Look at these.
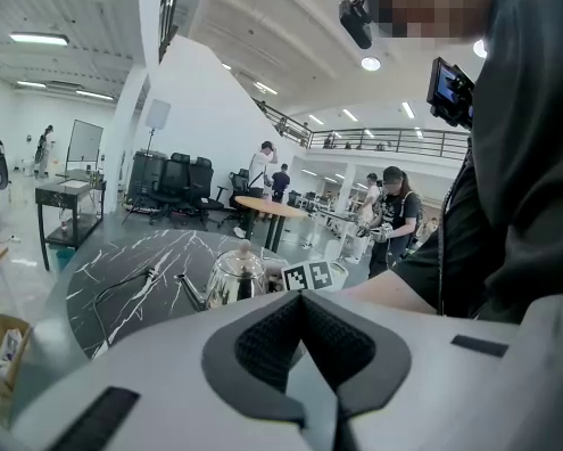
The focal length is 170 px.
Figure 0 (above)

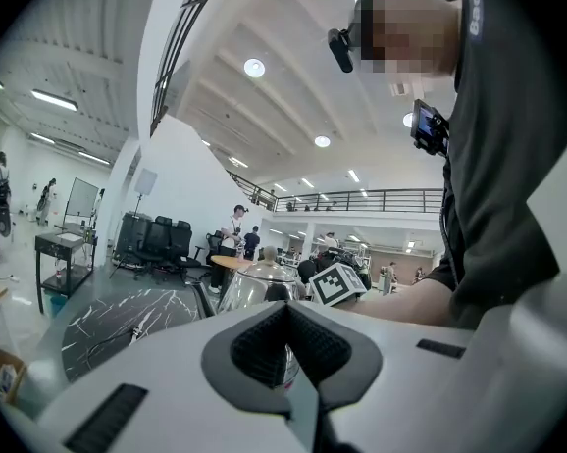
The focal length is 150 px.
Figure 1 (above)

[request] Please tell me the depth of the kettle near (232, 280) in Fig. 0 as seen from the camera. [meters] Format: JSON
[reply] {"value_m": 0.31}
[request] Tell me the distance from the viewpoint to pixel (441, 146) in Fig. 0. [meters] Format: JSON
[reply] {"value_m": 3.09}
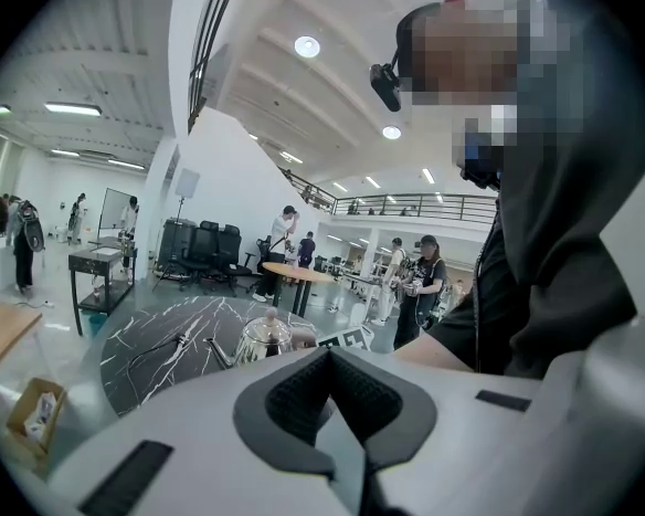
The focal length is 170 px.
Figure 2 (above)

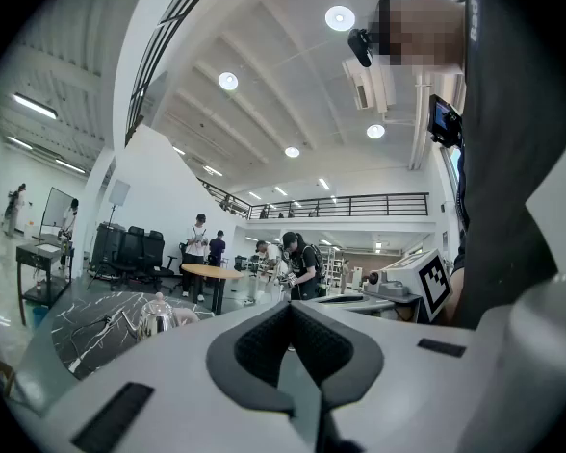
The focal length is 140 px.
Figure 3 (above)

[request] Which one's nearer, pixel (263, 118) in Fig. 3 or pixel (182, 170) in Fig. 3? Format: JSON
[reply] {"value": "pixel (182, 170) in Fig. 3"}
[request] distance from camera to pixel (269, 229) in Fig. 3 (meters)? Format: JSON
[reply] {"value_m": 6.17}
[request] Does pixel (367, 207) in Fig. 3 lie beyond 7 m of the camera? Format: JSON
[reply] {"value": false}
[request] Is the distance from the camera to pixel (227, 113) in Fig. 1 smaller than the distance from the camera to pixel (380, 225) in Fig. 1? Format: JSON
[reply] {"value": false}
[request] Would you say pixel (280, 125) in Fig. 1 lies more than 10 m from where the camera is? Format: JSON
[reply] {"value": false}
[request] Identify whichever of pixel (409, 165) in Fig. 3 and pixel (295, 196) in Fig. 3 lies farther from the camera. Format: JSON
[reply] {"value": "pixel (295, 196) in Fig. 3"}
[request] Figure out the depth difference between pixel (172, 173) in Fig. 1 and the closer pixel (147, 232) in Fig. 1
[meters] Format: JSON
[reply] {"value_m": 0.84}
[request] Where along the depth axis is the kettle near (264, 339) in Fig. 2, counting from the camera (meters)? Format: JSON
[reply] {"value_m": 0.29}
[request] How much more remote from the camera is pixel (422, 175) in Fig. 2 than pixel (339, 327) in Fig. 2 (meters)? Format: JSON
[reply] {"value_m": 3.24}
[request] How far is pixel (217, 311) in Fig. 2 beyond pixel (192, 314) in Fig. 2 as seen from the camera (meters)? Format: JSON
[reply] {"value_m": 0.10}
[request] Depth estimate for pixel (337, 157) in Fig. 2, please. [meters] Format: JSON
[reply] {"value_m": 7.32}
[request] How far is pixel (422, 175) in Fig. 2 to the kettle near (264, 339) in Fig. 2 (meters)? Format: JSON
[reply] {"value_m": 7.96}
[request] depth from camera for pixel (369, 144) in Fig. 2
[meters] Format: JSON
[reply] {"value_m": 6.05}
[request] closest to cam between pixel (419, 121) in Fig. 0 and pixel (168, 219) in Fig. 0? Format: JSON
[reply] {"value": "pixel (168, 219) in Fig. 0"}
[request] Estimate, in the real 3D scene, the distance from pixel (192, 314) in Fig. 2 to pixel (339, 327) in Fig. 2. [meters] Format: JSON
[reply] {"value_m": 2.50}
